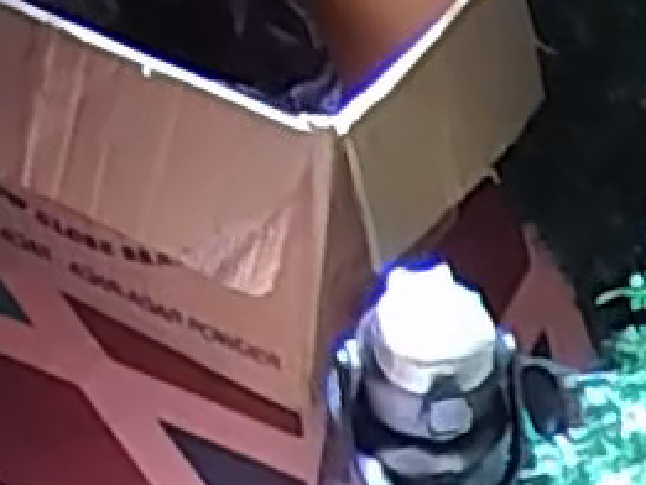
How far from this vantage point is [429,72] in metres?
1.087

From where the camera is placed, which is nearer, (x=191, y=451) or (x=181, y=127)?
(x=181, y=127)

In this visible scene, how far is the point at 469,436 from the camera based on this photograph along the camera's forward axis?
3.032 feet

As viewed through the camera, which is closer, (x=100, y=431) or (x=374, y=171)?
(x=374, y=171)

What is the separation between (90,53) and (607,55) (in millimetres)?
420

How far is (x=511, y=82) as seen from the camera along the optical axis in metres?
1.180

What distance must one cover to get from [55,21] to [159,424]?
0.318 metres

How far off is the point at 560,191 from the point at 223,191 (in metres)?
0.377

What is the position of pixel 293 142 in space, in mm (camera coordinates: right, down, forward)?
(-19, -64, 1032)

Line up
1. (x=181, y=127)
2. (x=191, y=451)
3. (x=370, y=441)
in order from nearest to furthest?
1. (x=370, y=441)
2. (x=181, y=127)
3. (x=191, y=451)

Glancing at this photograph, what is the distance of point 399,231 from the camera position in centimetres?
114.9

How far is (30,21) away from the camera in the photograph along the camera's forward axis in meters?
1.097

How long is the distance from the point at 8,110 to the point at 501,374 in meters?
0.416

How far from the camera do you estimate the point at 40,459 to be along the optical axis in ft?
4.050

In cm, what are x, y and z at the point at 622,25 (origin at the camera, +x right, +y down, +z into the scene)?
(23.1, -16.7, 125.6)

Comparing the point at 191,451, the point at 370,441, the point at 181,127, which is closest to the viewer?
the point at 370,441

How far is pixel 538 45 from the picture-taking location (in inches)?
47.66

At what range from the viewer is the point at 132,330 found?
1.280m

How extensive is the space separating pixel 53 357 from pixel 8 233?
106 mm

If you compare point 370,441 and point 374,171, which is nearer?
point 370,441

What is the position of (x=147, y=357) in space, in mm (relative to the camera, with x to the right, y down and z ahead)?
(-138, 90, 1271)

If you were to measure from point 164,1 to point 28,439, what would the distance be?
0.353 metres

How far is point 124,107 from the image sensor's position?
1.093 metres
